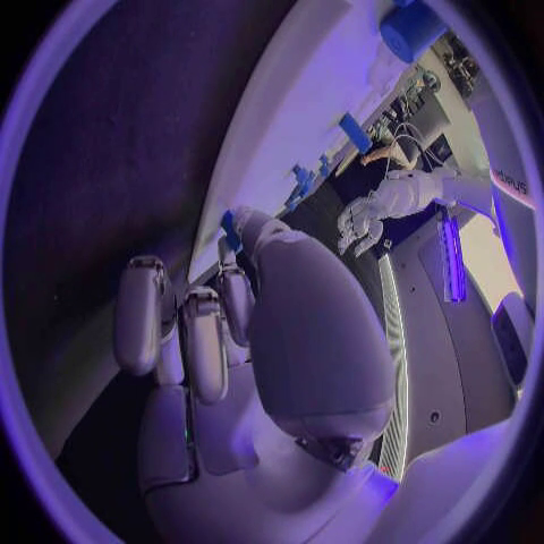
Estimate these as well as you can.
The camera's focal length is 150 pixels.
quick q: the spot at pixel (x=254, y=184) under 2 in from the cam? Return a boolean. False
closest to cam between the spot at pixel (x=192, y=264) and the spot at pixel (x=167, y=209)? spot at pixel (x=167, y=209)
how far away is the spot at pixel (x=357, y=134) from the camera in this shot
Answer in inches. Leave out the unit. 4.4
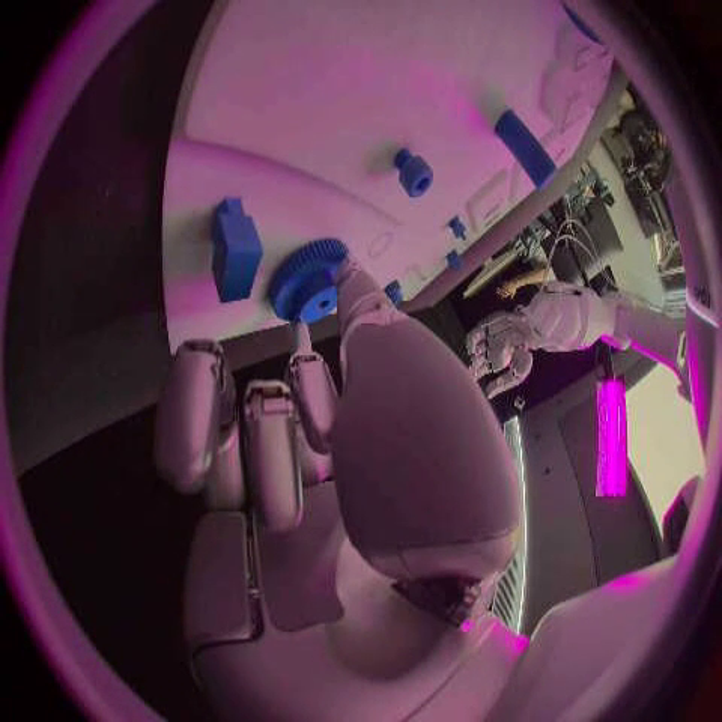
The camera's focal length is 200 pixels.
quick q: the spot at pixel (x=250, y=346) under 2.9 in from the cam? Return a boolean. False
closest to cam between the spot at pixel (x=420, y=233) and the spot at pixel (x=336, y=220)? spot at pixel (x=336, y=220)
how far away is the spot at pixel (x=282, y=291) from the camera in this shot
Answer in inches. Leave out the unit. 4.3
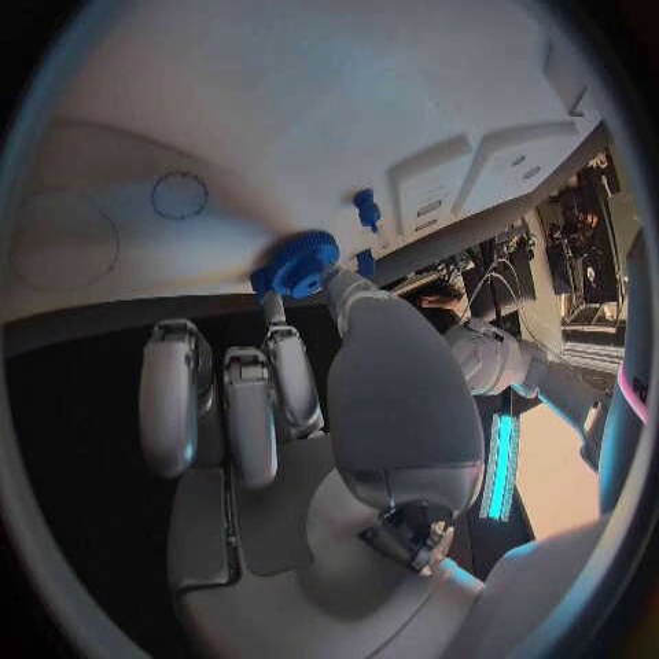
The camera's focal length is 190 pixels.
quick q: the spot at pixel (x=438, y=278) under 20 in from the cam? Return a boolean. False
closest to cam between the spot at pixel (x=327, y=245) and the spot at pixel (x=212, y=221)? spot at pixel (x=212, y=221)
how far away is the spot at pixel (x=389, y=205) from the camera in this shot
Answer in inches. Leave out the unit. 5.0
